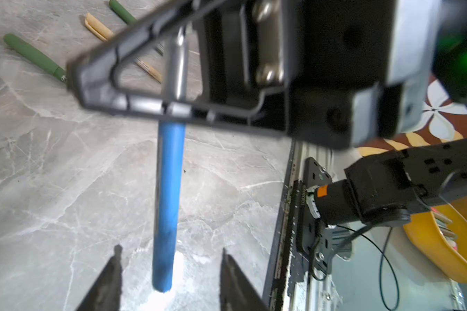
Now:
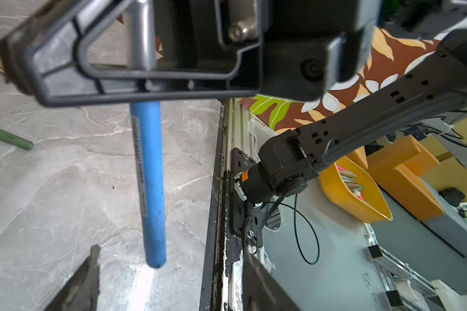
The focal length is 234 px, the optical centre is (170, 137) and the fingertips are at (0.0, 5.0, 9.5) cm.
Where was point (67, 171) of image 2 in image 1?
[144, 145]
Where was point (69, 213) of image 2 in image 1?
[142, 187]
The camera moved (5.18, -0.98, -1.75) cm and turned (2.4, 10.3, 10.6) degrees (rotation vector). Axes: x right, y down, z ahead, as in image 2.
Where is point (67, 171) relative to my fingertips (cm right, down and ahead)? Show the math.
In image 1: (144, 145)
Lens distortion: small
With the camera's turn undone = (144, 145) rotated by (-2.4, -10.3, -10.6) degrees = (103, 164)
Disparity in x = 103 - 67 = 36 px
Pixels from centre = 103 - 170 = -67 px
Depth = (focal length * move right - pixels from centre * move ahead) / disparity = (234 * 5.18 - (-67) * (-1.75)) / 36 = (1212.12 - 117.25) / 36 = 1094.87 / 36 = 30.4 cm
Right of the camera ≈ -13.3 cm
Down from the camera ≈ 4.2 cm
From the fingertips = (right, down, depth) - fingertips = (-13.3, 4.2, 30.4) - (0.0, 5.0, 9.5) = (-13.3, -0.8, 20.9) cm
If I closed now, would that point be between the fingertips? no
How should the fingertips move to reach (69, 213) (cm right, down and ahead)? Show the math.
In image 1: (142, 187)
Lens distortion: small
With the camera's turn undone = (142, 187) rotated by (-2.4, -10.3, -10.6) degrees = (109, 208)
Disparity in x = 109 - 69 = 40 px
Pixels from centre = 109 - 170 = -61 px
Depth = (focal length * move right - pixels from centre * move ahead) / disparity = (234 * 5.18 - (-61) * (-1.75)) / 40 = (1212.12 - 106.75) / 40 = 1105.37 / 40 = 27.6 cm
Right of the camera ≈ -11.9 cm
Down from the camera ≈ 8.4 cm
From the fingertips = (right, down, depth) - fingertips = (-11.9, 8.4, 27.6) - (0.0, 5.0, 9.5) = (-11.9, 3.4, 18.1) cm
If I closed now, would that point be between the fingertips? no
